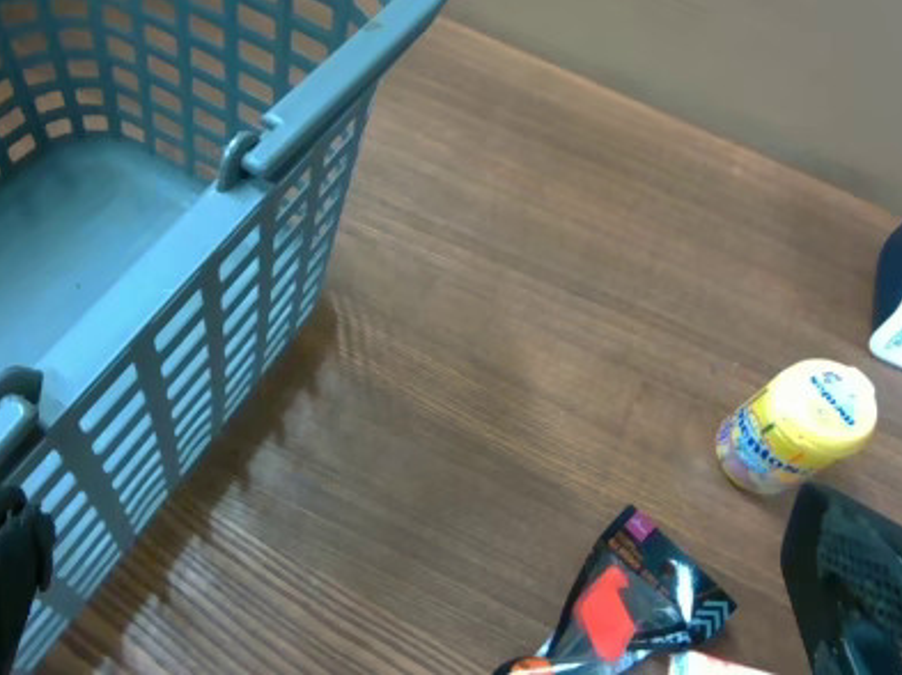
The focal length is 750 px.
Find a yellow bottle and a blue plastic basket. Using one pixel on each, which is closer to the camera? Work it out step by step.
Yellow bottle: at (804, 423), depth: about 42.5 cm
Blue plastic basket: at (37, 51), depth: about 47.8 cm
Compare the depths: 42.5 < 47.8
Closer to the camera: yellow bottle
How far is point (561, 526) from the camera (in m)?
0.462
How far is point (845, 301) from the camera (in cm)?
59.6
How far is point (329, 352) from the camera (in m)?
0.511
